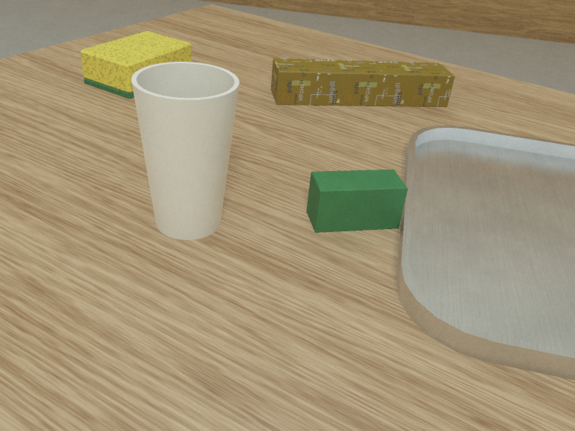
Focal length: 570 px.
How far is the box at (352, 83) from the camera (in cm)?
63.7
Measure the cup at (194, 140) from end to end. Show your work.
Physical span: about 11.9 cm
Endpoints: (182, 61), (210, 234)
Apparent span = sqrt((210 - 182)^2 + (234 - 61)^2) = 175 px
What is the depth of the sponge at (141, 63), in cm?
62.7
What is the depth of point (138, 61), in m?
0.58
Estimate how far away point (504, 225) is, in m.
0.44
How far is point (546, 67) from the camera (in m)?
2.89
